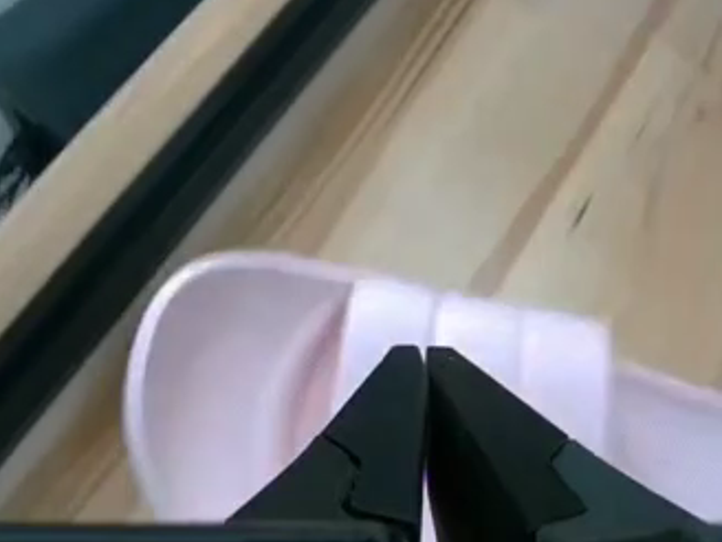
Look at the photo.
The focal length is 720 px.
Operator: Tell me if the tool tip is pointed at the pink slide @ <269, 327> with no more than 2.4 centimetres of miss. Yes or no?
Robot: No
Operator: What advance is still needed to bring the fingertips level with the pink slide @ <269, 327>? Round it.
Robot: The pink slide @ <269, 327> is 3 inches ahead.
